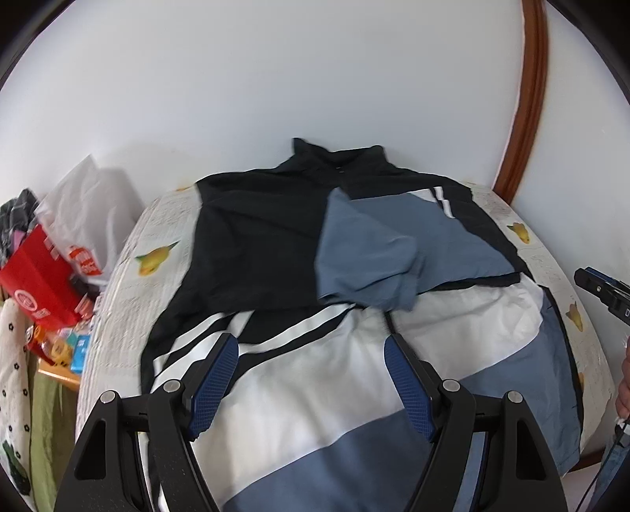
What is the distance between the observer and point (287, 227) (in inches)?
12.90

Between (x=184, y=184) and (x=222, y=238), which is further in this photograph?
(x=184, y=184)

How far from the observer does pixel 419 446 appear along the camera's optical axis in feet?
0.457

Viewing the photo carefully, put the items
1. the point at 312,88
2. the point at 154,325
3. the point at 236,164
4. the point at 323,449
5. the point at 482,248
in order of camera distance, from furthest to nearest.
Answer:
1. the point at 236,164
2. the point at 312,88
3. the point at 482,248
4. the point at 154,325
5. the point at 323,449

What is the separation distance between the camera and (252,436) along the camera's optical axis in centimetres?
15.7

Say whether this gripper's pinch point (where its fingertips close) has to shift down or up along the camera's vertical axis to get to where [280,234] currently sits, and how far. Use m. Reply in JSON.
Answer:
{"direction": "up", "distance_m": 0.087}

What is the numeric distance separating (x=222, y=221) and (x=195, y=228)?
1.68 inches

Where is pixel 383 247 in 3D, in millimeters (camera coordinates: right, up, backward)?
(81, 29, -265)

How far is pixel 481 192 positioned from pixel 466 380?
0.532 meters

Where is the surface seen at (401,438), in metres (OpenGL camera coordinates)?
(0.068, -0.126, -0.144)

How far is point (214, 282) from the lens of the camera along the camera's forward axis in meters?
0.262

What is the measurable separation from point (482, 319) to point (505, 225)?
31.6 cm

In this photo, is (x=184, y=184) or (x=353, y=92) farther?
(x=184, y=184)

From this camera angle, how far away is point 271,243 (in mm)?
315

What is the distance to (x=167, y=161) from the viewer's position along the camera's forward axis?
0.394m

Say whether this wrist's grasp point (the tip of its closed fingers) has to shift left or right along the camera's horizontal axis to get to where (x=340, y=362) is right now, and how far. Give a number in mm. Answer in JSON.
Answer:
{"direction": "right", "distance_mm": 25}

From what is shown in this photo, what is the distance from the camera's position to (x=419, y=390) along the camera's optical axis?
0.232 ft

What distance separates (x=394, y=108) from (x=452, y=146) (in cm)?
18.5

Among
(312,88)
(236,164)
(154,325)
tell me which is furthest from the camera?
(236,164)

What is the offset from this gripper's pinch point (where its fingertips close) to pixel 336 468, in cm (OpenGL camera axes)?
(1.8, -10.6, -0.2)

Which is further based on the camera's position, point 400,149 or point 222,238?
point 400,149

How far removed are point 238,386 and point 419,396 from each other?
16.4 centimetres

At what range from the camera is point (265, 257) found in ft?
0.993

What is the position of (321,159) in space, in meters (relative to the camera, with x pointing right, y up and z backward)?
(0.018, 0.220, -0.433)

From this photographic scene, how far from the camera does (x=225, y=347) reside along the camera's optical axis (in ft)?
0.315

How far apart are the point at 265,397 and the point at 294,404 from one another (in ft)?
0.083

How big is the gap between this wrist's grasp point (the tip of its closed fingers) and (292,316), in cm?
12.5
